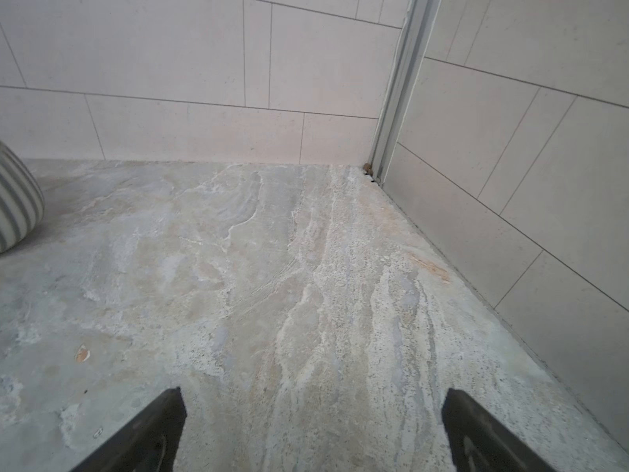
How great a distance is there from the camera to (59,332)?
18.0 centimetres

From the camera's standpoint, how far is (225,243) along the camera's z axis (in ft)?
0.914

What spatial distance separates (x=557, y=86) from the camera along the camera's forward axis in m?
0.272

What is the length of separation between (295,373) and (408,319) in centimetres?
11.3

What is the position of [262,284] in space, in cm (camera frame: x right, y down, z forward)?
(-4.9, 4.3, 24.3)

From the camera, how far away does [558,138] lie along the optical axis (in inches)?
10.66

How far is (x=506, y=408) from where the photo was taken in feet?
0.610

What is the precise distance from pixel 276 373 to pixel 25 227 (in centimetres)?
24.4

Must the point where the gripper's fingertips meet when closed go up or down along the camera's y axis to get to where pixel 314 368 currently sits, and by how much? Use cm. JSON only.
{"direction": "down", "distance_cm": 3.4}

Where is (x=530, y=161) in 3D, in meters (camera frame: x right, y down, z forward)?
(0.232, -0.074, 0.294)

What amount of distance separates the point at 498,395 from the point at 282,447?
163mm

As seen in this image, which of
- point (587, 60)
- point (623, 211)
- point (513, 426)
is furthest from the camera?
point (587, 60)

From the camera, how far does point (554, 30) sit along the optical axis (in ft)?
0.907

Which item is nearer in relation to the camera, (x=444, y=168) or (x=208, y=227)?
(x=208, y=227)

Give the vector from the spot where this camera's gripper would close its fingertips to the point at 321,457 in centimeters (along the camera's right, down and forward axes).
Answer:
(0.6, 6.3, 5.5)

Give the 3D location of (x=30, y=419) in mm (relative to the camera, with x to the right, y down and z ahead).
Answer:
(-159, 96, 139)

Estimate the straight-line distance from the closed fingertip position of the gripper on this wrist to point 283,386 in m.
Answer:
0.094

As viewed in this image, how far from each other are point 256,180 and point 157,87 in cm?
18.2

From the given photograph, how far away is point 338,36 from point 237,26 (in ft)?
0.485

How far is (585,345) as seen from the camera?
0.247m

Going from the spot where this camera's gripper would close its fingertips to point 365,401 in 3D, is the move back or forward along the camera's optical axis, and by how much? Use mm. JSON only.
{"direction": "forward", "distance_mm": 84}

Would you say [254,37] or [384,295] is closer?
[384,295]

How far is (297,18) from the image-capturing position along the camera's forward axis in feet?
1.293

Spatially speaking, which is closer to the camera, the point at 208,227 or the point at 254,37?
the point at 208,227

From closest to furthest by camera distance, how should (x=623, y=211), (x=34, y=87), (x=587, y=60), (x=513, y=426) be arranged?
(x=513, y=426), (x=623, y=211), (x=587, y=60), (x=34, y=87)

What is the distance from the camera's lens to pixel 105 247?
25.0 centimetres

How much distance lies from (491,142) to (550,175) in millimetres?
79
